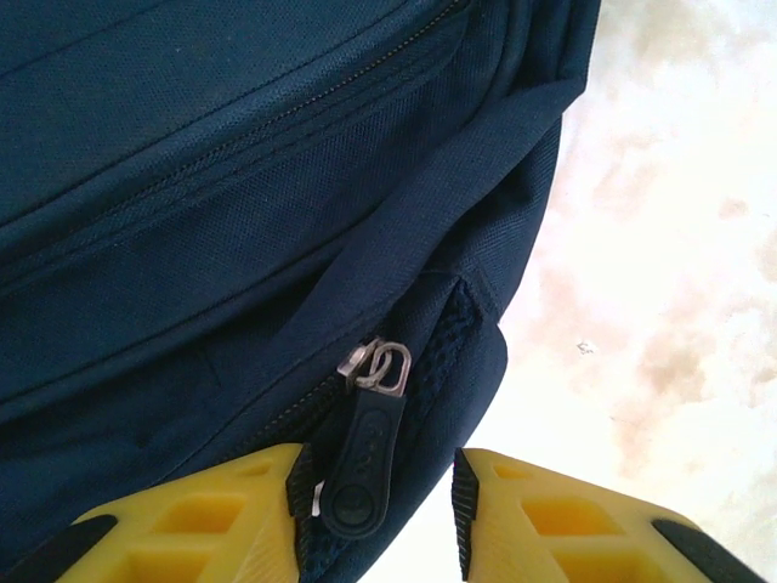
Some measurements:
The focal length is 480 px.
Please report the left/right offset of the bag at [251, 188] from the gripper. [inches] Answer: 1.3 in left.
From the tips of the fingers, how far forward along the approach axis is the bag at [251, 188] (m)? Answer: Roughly 0.045 m.
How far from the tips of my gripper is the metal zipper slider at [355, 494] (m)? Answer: Roughly 0.008 m.
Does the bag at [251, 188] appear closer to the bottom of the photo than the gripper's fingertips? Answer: No.
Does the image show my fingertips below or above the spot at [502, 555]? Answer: Above.
